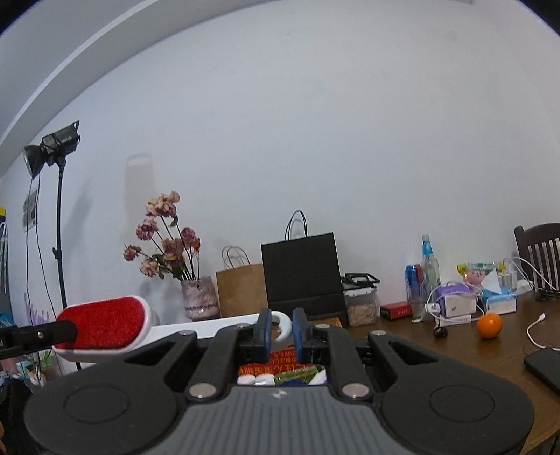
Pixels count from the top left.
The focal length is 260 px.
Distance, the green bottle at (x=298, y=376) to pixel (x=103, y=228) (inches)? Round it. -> I'd say 51 inches.
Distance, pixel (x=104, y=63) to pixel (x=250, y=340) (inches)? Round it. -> I'd say 89 inches.
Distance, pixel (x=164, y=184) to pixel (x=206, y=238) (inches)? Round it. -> I'd say 14 inches.
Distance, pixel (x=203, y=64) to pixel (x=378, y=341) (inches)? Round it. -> I'd say 60 inches.
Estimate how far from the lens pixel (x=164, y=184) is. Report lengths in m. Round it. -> About 1.10 meters from the camera.
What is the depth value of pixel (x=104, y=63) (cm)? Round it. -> Pixel (x=104, y=63) sits about 122 centimeters away.
